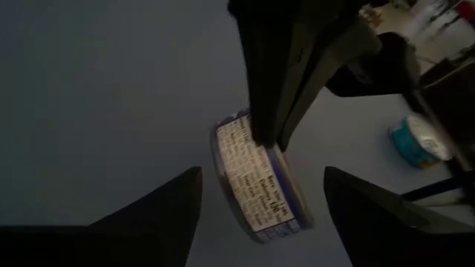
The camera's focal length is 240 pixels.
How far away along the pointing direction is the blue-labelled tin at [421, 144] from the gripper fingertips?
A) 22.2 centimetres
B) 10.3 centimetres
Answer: A
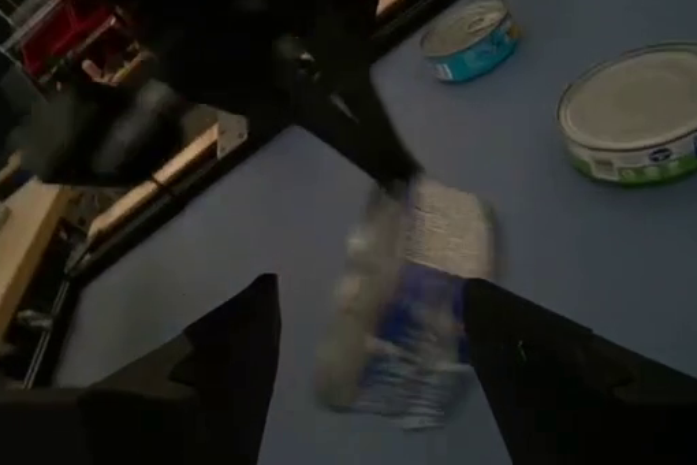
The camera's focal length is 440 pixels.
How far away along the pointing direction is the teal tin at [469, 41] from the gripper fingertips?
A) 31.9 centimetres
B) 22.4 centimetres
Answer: A
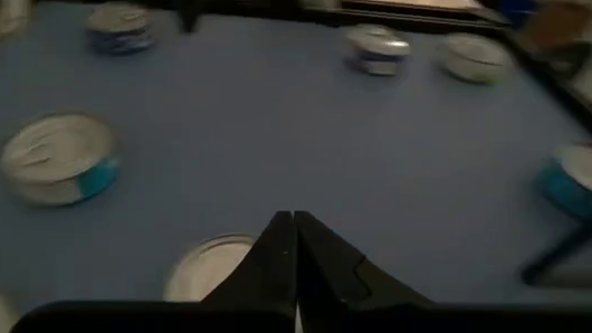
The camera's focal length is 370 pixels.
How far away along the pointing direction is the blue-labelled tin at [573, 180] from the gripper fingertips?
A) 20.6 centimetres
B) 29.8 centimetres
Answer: A
